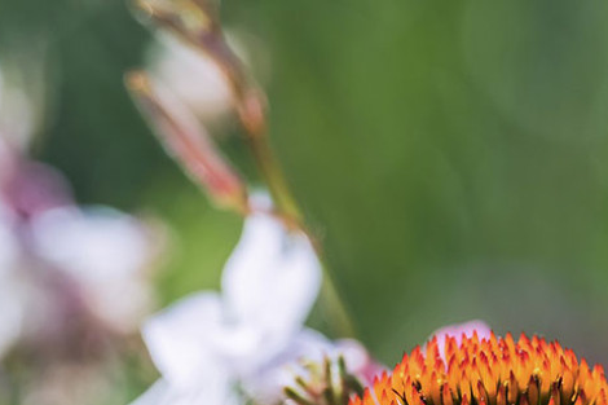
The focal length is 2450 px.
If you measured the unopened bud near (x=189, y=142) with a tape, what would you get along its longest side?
0.7 in
